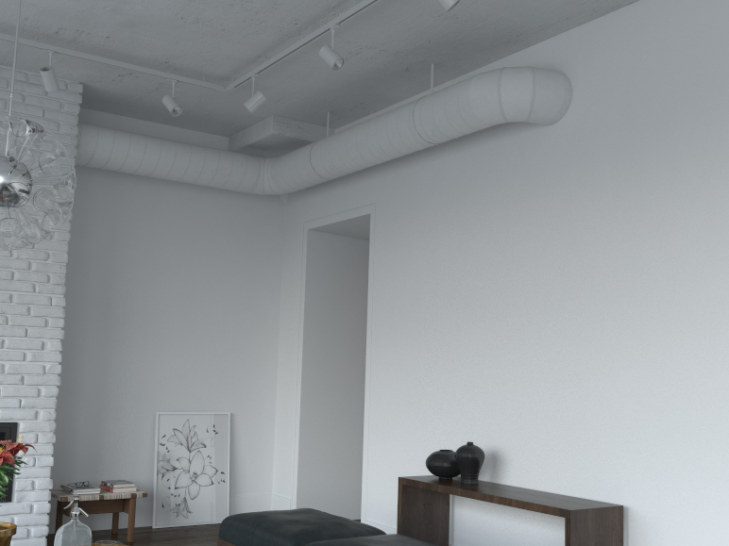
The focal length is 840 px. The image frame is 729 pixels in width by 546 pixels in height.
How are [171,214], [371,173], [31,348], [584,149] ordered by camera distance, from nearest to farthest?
[584,149], [31,348], [371,173], [171,214]

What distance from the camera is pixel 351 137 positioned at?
19.1 ft

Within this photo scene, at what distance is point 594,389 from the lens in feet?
14.4

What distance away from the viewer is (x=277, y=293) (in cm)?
735

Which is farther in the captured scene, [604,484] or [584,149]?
[584,149]

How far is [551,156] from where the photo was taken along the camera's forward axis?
15.8ft

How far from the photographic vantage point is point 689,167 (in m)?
4.06

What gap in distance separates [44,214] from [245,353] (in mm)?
3904

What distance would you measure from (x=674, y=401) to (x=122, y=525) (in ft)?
14.2

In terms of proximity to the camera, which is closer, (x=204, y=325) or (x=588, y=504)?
(x=588, y=504)

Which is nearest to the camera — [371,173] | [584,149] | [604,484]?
[604,484]

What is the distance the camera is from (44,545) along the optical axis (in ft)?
18.2

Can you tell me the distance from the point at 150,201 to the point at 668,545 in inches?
182

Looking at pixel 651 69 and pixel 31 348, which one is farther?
pixel 31 348

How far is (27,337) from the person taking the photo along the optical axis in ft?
18.4

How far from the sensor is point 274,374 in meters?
7.27

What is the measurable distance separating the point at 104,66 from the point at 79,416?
2.60m

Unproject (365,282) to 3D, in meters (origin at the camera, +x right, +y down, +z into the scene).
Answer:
(0.01, 0.08, 7.41)

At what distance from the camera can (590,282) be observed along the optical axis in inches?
177

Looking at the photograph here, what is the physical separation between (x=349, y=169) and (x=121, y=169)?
173cm

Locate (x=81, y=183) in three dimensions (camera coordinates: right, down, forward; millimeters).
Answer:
(-2184, -693, 6474)

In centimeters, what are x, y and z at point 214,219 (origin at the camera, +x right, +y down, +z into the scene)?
(-126, -45, 708)

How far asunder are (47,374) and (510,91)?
355 cm
